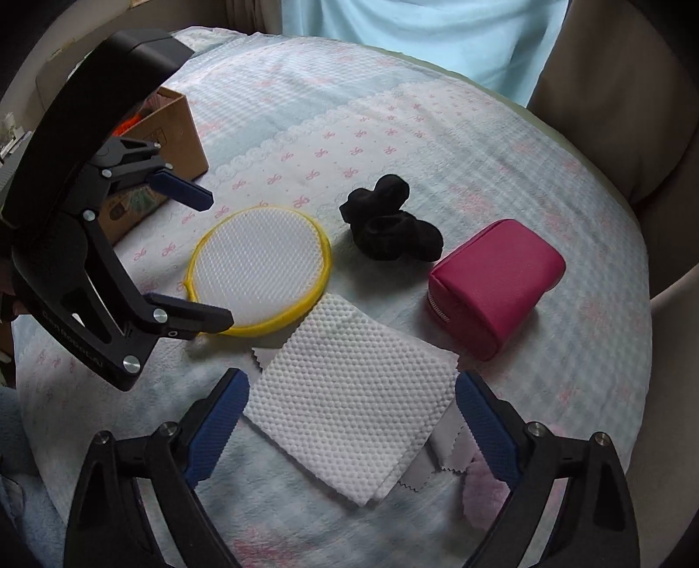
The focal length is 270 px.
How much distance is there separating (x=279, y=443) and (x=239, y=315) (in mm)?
85

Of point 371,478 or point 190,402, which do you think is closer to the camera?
point 371,478

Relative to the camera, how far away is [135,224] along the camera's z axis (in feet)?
0.713

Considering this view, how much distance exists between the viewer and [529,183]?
0.257 m

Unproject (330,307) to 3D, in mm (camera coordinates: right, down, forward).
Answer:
(-12, 5, 174)

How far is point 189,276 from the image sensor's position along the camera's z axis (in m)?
0.176

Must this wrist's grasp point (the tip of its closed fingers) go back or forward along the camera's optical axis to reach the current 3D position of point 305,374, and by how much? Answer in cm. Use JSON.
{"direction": "forward", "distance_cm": 3.1}

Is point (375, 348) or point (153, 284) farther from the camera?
point (153, 284)

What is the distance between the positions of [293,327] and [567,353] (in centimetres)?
22.2

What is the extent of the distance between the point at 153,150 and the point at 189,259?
3.91 inches

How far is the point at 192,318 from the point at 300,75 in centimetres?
51.0

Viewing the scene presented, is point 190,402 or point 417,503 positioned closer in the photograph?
point 417,503

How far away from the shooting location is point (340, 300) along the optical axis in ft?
0.571

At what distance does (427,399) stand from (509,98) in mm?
918

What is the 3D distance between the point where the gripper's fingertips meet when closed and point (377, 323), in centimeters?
4.8

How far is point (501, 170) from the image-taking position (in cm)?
26.2

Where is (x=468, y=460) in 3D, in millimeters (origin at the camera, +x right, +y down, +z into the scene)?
(75, 102, 135)

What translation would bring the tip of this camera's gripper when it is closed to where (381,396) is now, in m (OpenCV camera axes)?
(0.017, 0.019, 0.017)

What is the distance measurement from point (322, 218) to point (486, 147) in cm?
25.2

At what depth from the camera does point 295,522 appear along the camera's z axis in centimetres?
11.6

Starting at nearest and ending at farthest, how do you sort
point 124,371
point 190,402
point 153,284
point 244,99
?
point 124,371, point 190,402, point 153,284, point 244,99

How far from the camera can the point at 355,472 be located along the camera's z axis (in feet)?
0.407

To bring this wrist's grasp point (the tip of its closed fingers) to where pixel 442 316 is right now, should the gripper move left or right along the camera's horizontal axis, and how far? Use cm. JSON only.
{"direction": "right", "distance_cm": 5.8}

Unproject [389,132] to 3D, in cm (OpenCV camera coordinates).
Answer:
(4.9, -20.4, 28.0)

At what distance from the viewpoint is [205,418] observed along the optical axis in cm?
7.7

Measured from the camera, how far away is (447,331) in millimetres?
173

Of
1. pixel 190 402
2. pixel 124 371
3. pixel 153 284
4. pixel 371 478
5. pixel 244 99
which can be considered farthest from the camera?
pixel 244 99
